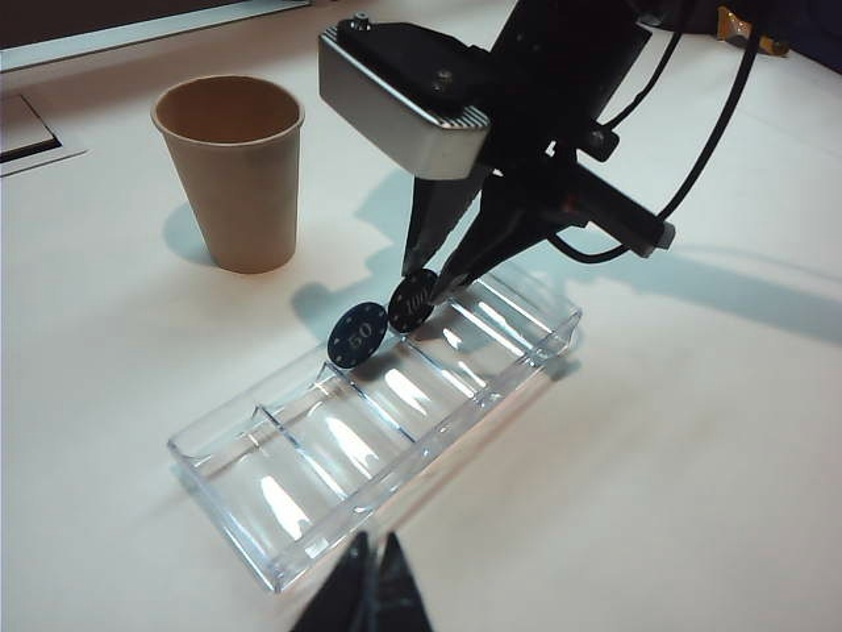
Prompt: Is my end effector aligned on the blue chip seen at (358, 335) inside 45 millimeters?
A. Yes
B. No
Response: B

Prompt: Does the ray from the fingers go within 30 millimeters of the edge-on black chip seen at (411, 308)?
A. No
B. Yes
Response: A

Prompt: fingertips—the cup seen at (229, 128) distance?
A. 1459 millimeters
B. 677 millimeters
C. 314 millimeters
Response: C

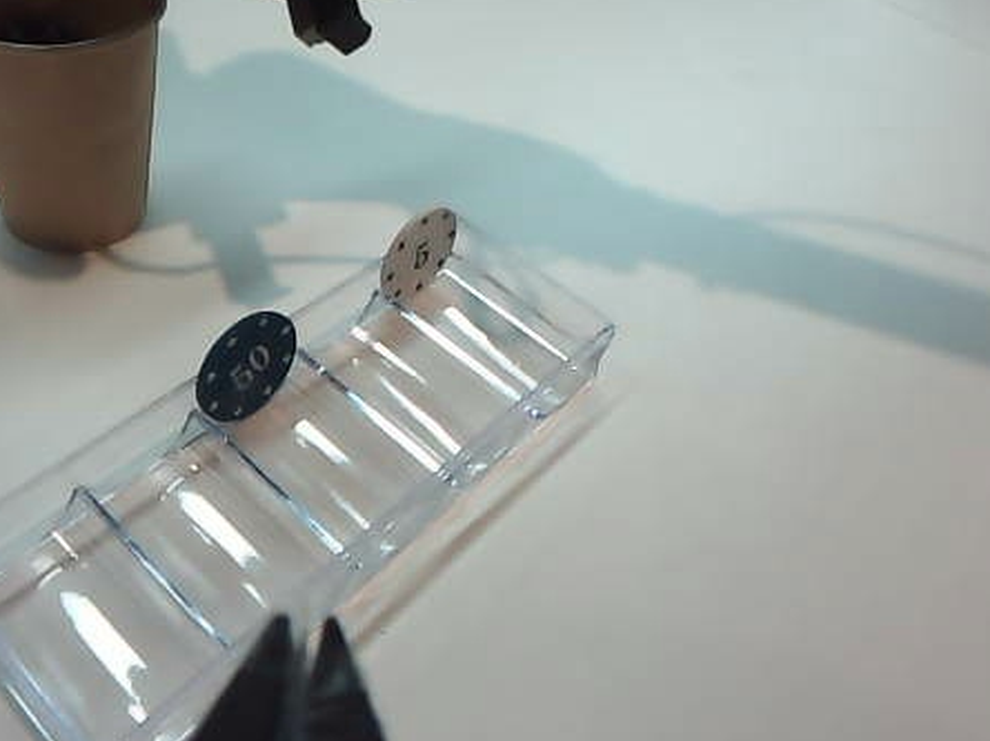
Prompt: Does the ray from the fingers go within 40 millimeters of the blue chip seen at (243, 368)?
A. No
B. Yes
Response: A

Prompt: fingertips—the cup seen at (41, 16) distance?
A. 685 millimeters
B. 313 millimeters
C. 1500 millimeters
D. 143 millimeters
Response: B

